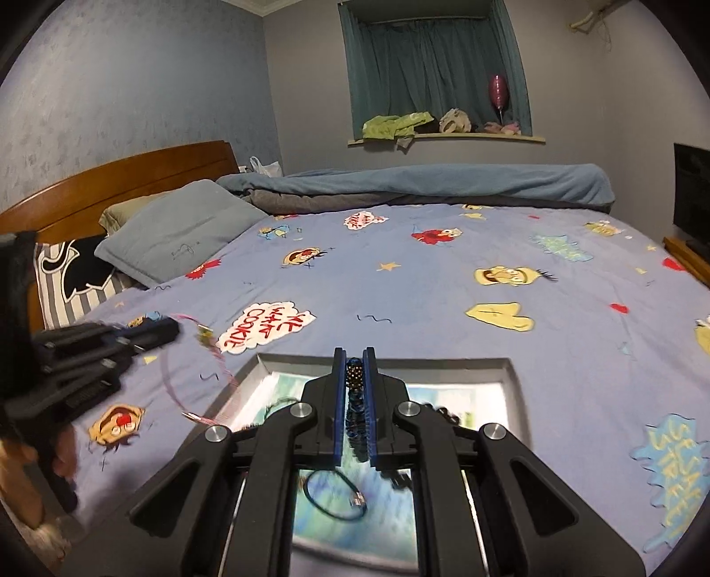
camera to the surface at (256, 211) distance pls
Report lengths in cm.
approximately 116.7 cm

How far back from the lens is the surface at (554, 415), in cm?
approximately 18.6 cm

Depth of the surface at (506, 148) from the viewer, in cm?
approximately 165.3 cm

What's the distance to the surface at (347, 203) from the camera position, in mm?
approximately 1078 mm

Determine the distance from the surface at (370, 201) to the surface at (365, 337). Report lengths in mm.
approximately 817 mm

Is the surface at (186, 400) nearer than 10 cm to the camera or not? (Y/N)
N

